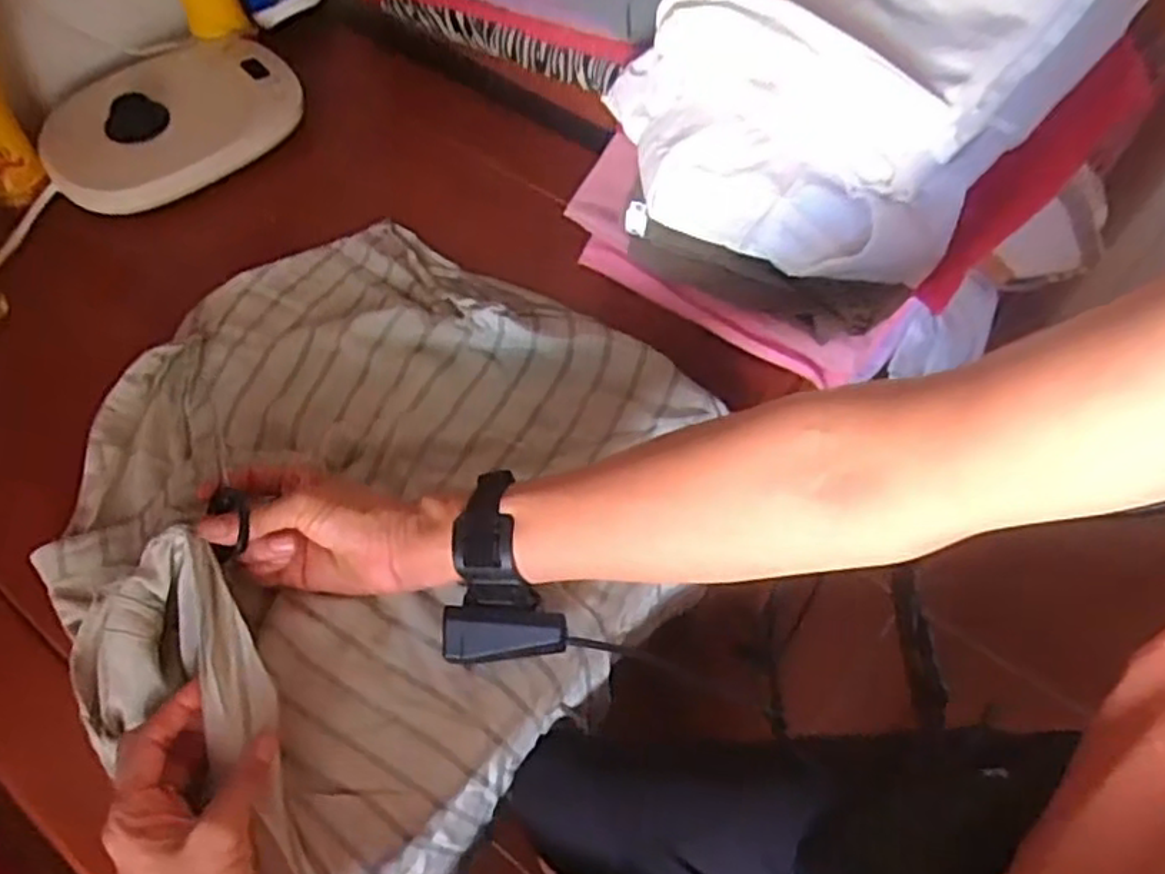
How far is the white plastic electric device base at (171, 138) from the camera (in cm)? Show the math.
Opposite edges: (49, 178), (294, 72)
Physical span ~ 23.1 cm
Span in the image = sqrt((294 - 49)**2 + (178 - 72)**2) = 267 px
Focal length ~ 840 px
Distance = focal length * physical span / span in the image = 840 * 23.1 / 267 = 72.7 cm
